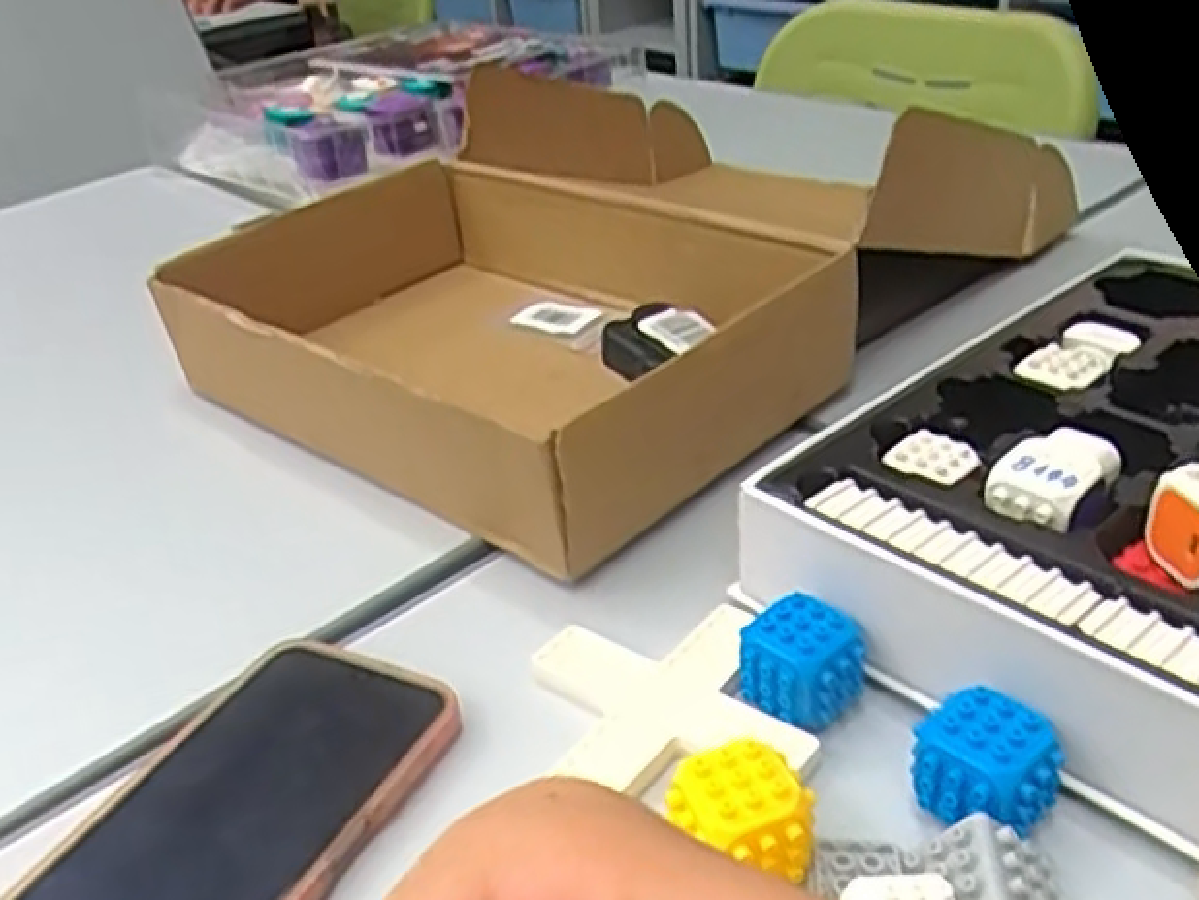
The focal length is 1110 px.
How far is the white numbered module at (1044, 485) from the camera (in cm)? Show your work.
Edges: (985, 479), (1116, 479)
True size ≈ 4.6 cm
Apparent size = 1116 - 985 = 131 px
Distance from the camera = focal length · true size / apparent size = 1110 · 4.6 / 131 = 39.0 cm
